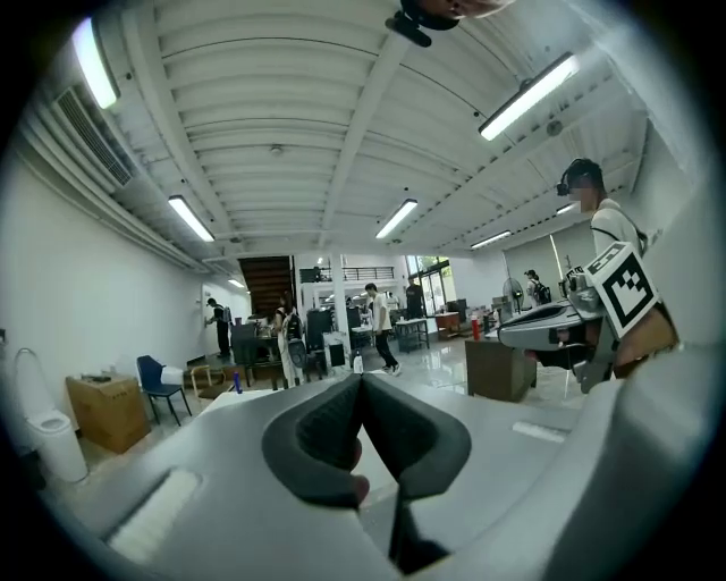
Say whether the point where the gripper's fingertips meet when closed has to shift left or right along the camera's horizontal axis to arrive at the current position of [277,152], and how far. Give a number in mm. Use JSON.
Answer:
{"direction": "left", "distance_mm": 872}

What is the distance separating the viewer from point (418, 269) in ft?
16.254

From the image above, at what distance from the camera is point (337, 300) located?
3.677 m

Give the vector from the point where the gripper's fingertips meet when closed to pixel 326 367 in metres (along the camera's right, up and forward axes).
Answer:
(-0.741, -1.474, 3.087)

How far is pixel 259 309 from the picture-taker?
4.067 metres

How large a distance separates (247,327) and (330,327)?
173.2cm

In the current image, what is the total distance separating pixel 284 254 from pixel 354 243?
64.02 inches

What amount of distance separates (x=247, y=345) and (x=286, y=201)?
266.1 centimetres

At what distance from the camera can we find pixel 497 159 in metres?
1.549

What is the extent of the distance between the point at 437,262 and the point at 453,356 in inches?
116.69

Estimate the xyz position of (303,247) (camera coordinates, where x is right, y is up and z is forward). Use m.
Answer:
(-1.286, 0.916, 3.533)

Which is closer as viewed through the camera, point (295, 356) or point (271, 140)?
point (271, 140)

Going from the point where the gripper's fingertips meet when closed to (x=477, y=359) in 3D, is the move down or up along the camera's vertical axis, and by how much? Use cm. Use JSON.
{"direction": "down", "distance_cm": 58.3}

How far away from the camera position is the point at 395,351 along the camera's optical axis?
3940 millimetres

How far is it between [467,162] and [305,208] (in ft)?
7.907

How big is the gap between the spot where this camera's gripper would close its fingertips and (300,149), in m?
2.089

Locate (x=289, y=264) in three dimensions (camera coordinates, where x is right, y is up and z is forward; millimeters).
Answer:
(-1811, 628, 4028)

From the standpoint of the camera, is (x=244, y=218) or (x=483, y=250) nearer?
(x=244, y=218)

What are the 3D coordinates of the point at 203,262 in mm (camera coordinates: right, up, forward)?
(-3417, 593, 2872)

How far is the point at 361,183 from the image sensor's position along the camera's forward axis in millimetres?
2075

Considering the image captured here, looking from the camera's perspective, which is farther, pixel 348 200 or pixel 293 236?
pixel 293 236

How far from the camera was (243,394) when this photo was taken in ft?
3.670

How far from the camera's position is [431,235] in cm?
398.1

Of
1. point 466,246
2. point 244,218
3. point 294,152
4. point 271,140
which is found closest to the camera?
point 271,140

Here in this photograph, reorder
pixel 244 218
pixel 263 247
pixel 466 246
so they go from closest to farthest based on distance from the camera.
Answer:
pixel 244 218
pixel 263 247
pixel 466 246

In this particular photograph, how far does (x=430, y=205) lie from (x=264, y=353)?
4.228 meters

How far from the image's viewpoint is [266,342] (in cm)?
293.7
